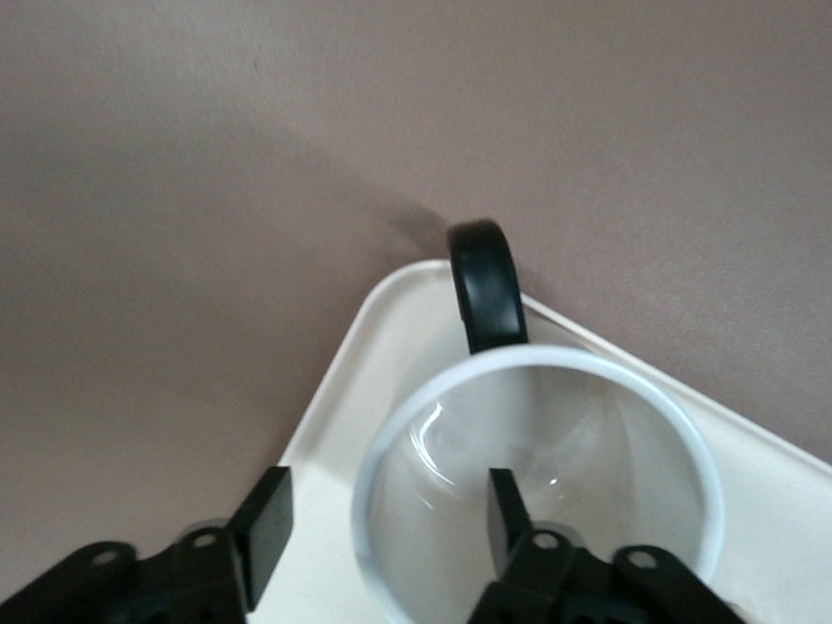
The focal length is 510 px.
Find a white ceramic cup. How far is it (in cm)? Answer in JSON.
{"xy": [611, 462], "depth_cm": 18.6}
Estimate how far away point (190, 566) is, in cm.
10.3
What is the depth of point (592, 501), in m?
0.189
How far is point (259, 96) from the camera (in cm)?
19.5
